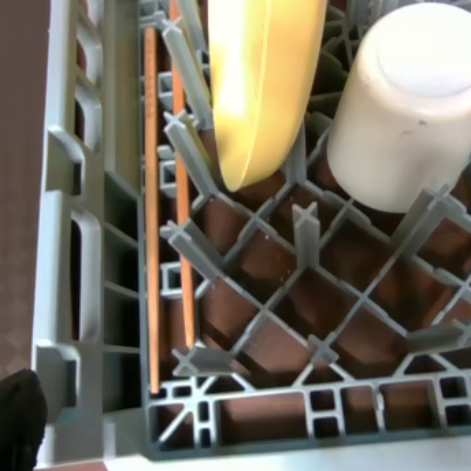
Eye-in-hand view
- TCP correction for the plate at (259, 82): 1 mm to the right; 59 mm up
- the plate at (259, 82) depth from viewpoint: 141 mm
